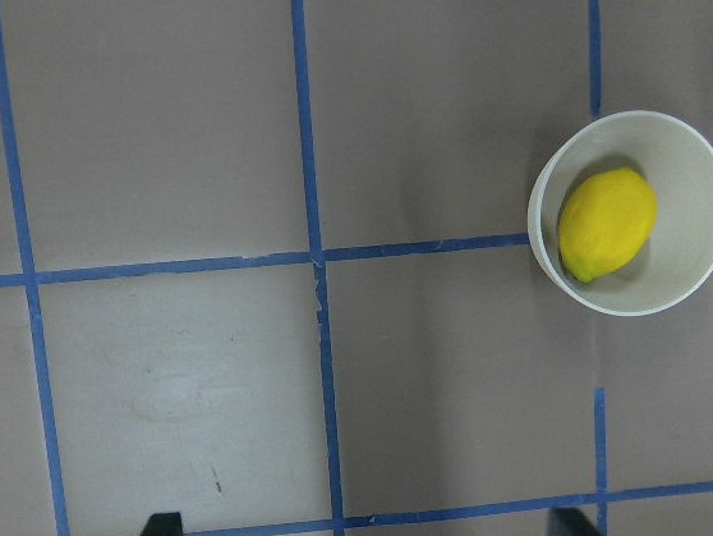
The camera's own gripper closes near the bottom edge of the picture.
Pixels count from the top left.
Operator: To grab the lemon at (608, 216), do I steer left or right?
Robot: In the photo, the lemon at (608, 216) is found to the right of the gripper.
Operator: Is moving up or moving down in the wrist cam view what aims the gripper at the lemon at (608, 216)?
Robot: In the wrist camera image, pointing straight at the lemon at (608, 216) requires the gripper to move up.
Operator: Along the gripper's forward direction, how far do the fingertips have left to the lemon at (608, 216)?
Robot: Along the gripper's pointing direction, the lemon at (608, 216) lies ahead of the fingertips by 299 mm.
